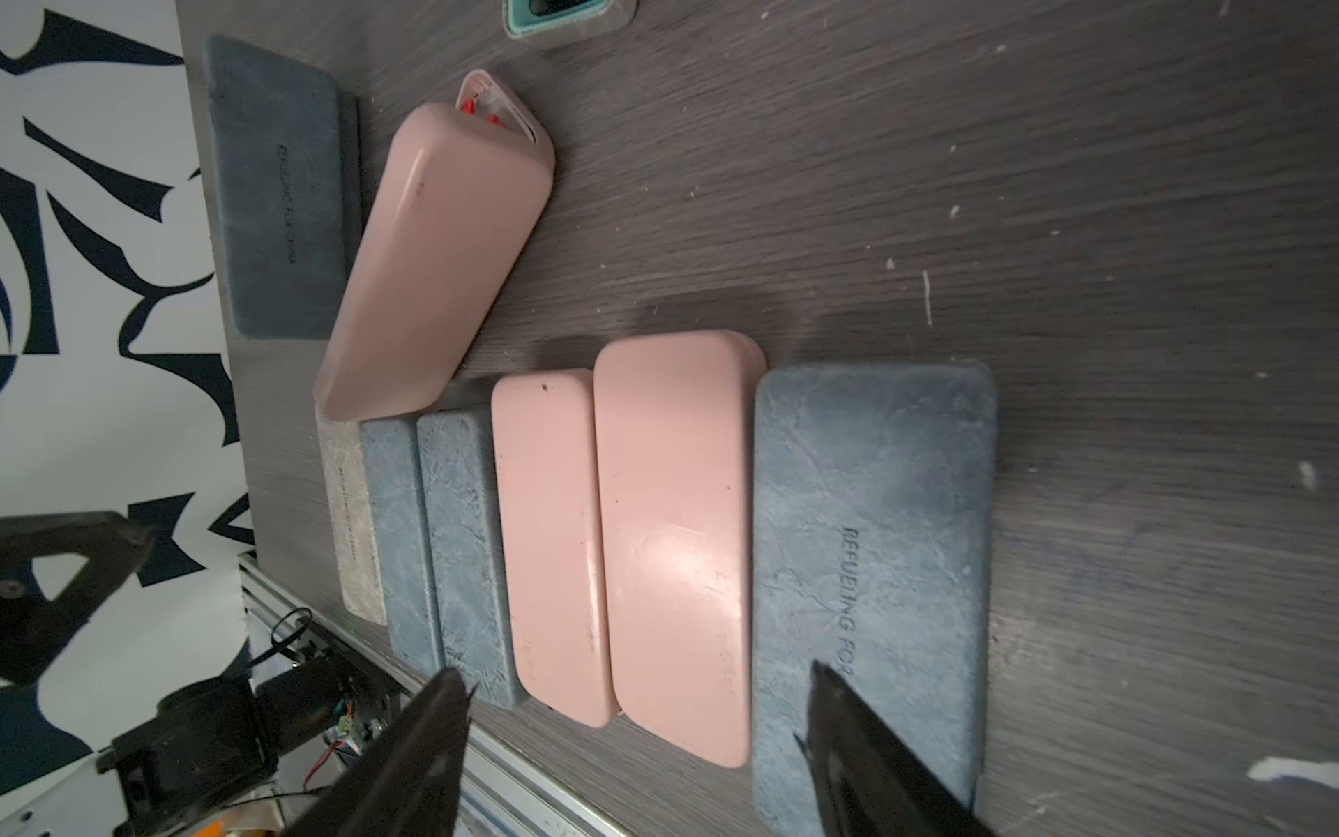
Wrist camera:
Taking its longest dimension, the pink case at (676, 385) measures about 16.2 cm.
